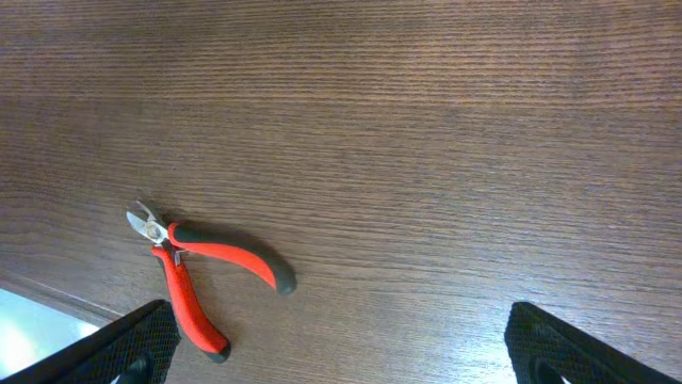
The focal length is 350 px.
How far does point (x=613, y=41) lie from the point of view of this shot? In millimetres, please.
I'd say 160 millimetres.
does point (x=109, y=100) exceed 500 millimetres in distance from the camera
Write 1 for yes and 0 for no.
0
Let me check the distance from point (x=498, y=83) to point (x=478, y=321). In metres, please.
Around 0.128 metres, point to point.
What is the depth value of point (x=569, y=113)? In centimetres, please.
Depth: 16.8 centimetres.
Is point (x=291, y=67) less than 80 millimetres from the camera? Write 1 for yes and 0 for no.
0
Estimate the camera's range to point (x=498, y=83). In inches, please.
It's roughly 6.8 inches from the lens.
